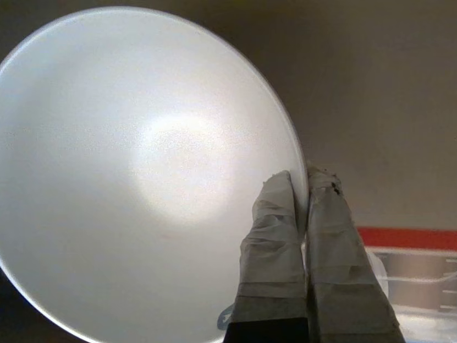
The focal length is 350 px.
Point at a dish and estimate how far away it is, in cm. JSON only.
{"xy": [126, 176], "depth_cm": 16.3}
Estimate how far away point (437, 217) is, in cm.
16.4
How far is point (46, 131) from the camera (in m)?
0.14
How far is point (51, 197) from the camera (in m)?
0.14
